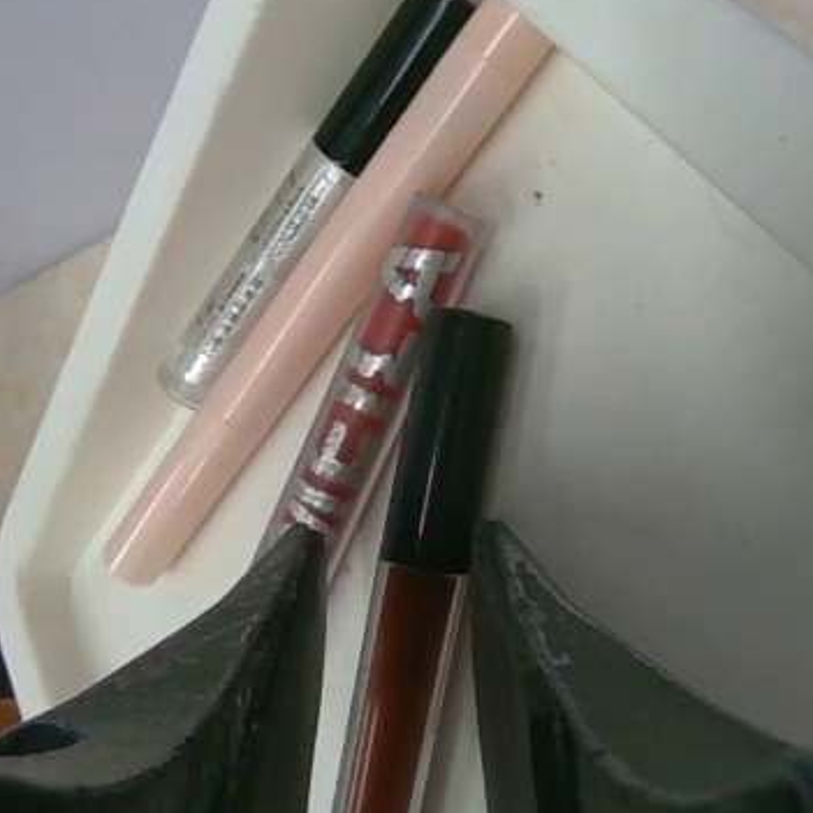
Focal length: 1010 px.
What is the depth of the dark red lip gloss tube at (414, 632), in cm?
15.3
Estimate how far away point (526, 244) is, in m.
0.155
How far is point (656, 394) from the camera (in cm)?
13.8
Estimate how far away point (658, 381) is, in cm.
13.8
